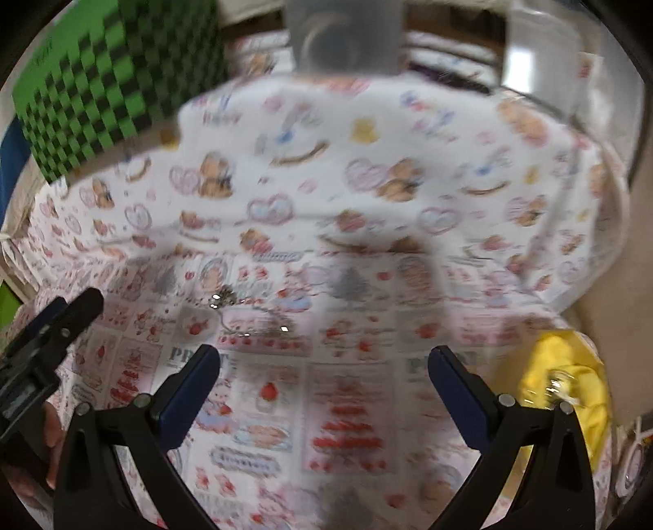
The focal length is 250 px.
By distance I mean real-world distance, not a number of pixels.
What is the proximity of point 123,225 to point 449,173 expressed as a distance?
288 mm

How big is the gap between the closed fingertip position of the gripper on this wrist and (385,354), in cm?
4.9

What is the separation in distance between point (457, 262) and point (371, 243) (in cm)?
8.2

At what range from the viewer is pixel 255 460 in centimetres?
11.4

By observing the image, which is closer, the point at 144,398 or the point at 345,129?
the point at 144,398

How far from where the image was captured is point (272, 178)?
16.0cm

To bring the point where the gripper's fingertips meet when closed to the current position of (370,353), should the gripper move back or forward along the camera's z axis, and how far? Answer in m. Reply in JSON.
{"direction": "forward", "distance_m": 0.027}

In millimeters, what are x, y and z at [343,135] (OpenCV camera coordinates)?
(11, -84, 133)

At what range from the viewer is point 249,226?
0.639 feet

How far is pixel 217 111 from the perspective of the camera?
0.12 meters

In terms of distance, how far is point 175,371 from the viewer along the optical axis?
15.2 centimetres

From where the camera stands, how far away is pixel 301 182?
0.533ft

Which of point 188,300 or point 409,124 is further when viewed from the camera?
point 188,300

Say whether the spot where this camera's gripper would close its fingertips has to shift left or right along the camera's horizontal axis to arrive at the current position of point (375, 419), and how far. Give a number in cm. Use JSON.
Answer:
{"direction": "right", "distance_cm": 2.9}

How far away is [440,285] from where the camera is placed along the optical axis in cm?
18.4

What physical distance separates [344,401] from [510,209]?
0.619ft

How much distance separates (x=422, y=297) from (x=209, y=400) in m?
0.17

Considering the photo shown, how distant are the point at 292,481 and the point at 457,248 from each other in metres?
0.22

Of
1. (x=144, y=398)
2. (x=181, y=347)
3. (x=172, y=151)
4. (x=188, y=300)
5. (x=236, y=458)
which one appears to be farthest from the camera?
(x=188, y=300)

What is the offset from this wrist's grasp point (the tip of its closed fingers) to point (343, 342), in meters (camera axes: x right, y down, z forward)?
(0.011, 0.009, 0.035)

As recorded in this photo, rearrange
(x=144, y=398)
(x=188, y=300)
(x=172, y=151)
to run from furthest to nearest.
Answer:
1. (x=188, y=300)
2. (x=172, y=151)
3. (x=144, y=398)

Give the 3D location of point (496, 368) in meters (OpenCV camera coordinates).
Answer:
(0.122, 0.066, 0.138)

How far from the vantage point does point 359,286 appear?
0.631ft

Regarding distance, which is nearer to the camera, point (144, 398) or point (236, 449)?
point (144, 398)

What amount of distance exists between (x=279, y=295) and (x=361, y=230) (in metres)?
0.08

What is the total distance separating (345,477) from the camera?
0.351 ft

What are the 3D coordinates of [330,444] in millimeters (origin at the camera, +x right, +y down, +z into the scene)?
(3, 98, 121)
